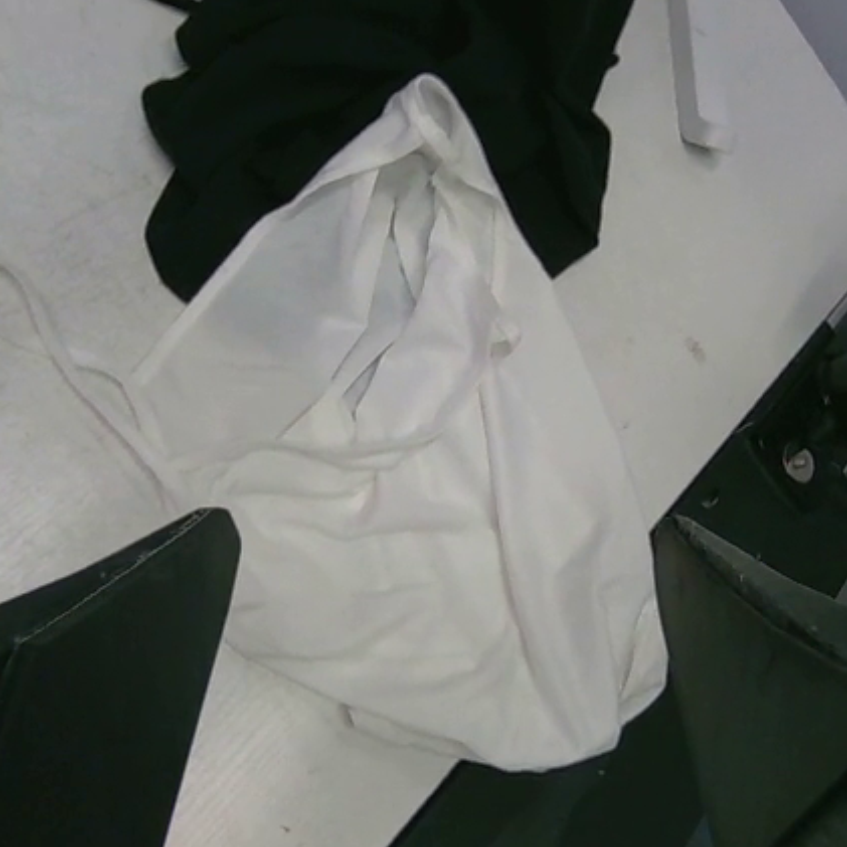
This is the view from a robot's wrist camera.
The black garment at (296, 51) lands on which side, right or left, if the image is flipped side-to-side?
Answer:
right
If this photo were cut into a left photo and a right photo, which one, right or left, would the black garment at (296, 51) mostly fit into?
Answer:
left
